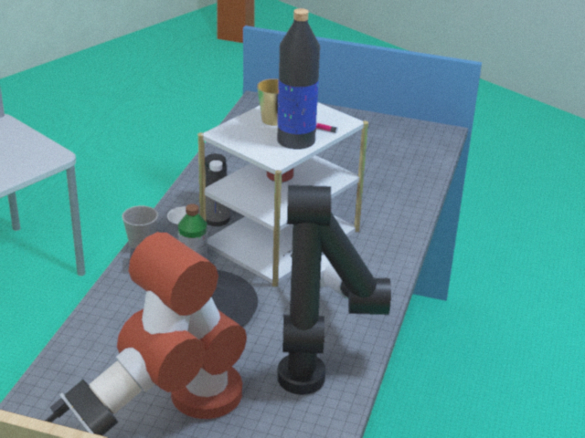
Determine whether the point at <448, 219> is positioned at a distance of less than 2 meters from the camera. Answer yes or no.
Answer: No
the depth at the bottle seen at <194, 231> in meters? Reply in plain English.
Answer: 2.36 meters from the camera.
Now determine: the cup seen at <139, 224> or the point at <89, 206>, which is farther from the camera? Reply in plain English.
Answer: It's the point at <89, 206>.
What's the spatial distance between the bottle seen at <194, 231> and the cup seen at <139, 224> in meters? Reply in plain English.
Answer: They're about 0.21 meters apart.
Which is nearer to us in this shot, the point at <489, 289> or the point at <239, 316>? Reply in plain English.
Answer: The point at <239, 316> is nearer the lens.
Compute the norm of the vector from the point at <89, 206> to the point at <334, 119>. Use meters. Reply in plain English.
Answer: Roughly 1.66 meters in a straight line.
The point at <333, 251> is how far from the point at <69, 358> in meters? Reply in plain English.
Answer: Approximately 0.62 meters.
